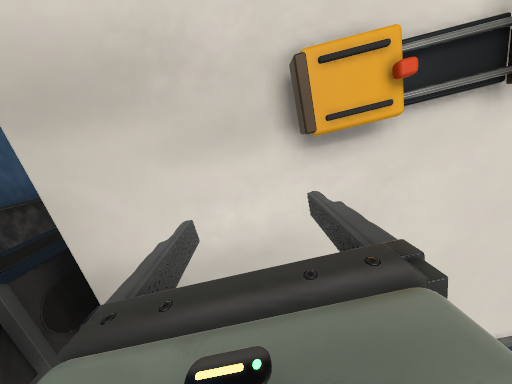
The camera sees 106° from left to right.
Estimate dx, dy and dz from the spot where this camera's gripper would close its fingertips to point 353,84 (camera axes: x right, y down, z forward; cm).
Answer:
(13.1, -16.5, 6.5)

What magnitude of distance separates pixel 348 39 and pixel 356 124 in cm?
10.2

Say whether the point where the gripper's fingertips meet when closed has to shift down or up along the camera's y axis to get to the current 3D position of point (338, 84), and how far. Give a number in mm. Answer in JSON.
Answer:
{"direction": "up", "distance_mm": 164}

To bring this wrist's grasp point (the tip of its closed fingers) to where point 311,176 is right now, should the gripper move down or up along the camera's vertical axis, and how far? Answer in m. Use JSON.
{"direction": "up", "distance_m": 0.051}

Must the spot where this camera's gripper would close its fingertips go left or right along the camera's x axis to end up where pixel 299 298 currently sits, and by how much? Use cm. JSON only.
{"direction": "right", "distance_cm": 1.7}

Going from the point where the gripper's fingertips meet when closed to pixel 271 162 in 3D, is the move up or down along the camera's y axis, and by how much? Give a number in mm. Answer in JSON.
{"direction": "up", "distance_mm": 74}

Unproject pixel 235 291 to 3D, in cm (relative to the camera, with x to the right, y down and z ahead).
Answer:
(-0.7, 3.4, 6.5)

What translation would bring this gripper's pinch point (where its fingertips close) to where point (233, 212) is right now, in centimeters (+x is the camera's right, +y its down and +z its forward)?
(-3.6, 1.2, 15.8)

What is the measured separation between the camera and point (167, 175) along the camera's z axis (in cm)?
32.2

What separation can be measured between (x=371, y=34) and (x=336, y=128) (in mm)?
114

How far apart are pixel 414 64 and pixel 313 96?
0.12 m

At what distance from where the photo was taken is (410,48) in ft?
0.85

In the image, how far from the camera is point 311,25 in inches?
10.70

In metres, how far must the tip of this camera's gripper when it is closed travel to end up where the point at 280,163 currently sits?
0.16

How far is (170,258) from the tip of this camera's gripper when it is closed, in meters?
0.08

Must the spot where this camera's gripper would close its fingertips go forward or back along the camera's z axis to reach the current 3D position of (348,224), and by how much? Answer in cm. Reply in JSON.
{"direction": "back", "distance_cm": 7.5}

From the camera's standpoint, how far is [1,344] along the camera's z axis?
0.30 meters

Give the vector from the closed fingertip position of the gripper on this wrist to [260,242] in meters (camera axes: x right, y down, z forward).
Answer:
(0.012, 0.070, 0.175)

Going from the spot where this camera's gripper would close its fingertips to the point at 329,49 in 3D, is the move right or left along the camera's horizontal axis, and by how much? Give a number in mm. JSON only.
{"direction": "right", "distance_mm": 95}

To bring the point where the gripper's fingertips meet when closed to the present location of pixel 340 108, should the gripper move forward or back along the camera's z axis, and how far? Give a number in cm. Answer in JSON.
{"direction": "forward", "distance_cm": 7.2}
